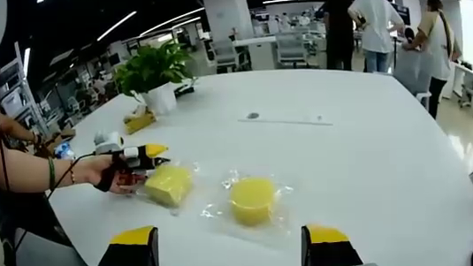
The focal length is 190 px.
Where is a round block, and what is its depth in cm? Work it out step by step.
Pixel: (251, 200)
Edge pixels: (231, 201), (273, 201)
Apparent size = 273 - 231 = 42 px
True size ≈ 6.9 cm
Distance = focal length · true size / apparent size = 190 · 6.9 / 42 = 31.2 cm
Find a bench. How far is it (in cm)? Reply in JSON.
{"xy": [369, 159], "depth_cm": 33.1}
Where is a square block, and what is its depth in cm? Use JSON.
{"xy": [168, 185], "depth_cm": 36.0}
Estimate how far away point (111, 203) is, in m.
0.40
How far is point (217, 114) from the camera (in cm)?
67.0
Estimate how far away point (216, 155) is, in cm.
47.5
